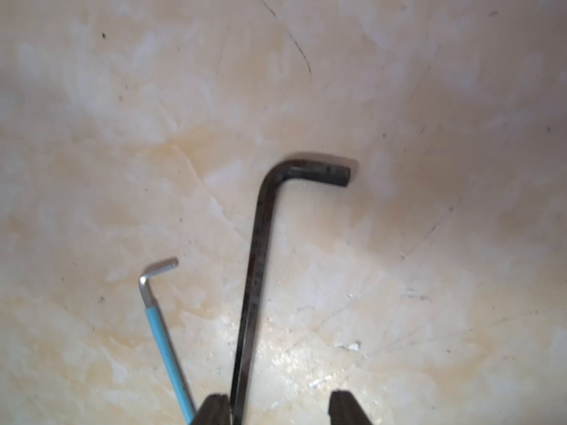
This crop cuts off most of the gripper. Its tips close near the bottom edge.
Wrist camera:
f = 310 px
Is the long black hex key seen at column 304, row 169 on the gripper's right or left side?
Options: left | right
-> right
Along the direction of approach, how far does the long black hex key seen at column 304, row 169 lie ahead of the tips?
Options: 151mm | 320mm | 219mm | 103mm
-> 103mm
